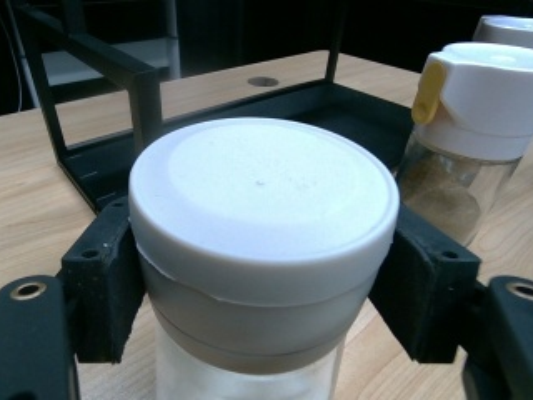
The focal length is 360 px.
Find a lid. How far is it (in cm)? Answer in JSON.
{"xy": [265, 199], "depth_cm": 6.2}
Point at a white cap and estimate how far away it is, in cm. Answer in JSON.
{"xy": [490, 85], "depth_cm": 17.6}
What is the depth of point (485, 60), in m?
0.180
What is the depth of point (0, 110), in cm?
178.4
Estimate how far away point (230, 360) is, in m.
0.068
